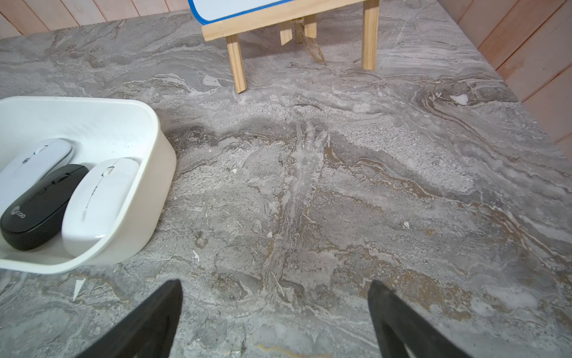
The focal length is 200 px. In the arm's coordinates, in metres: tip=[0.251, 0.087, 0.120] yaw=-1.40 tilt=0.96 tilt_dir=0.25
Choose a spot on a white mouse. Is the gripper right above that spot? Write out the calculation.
White mouse: pixel (98, 197)
Going straight down, the gripper lands at: (287, 290)
Offset right in the picture: about -0.199 m
Offset up in the picture: about 0.080 m
Picture right, in the arm's axes = (cos(yaw), sin(yaw)) = (cos(-1.40), sin(-1.40)) = (0.170, -0.985)
Picture up, in the arm's axes = (-sin(yaw), cos(yaw)) = (0.985, 0.170)
Move = offset right * picture right + offset up * picture up = -0.199 * (0.170, -0.985) + 0.080 * (0.985, 0.170) = (0.045, 0.210) m
New position = tip + move = (0.251, 0.087) + (0.045, 0.210) = (0.296, 0.297) m
Distance to move = sqrt(0.045^2 + 0.210^2) = 0.215 m
Lined up (within 0.02 m)? 0.215 >= 0.02, so no
